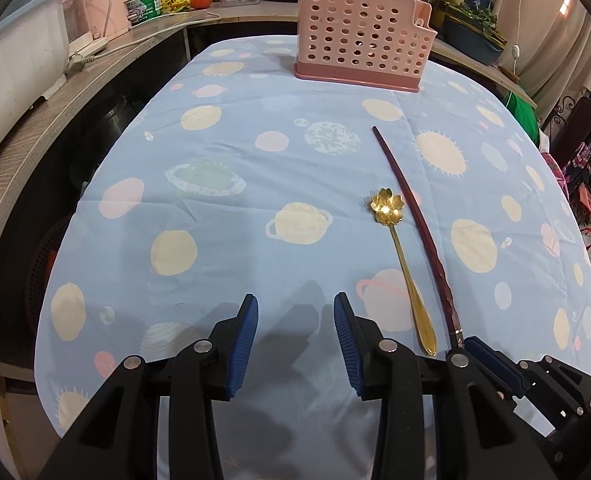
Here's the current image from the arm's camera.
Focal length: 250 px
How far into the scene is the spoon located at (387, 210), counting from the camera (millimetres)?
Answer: 167
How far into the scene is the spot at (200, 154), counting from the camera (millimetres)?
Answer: 195
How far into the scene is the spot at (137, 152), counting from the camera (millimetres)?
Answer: 197
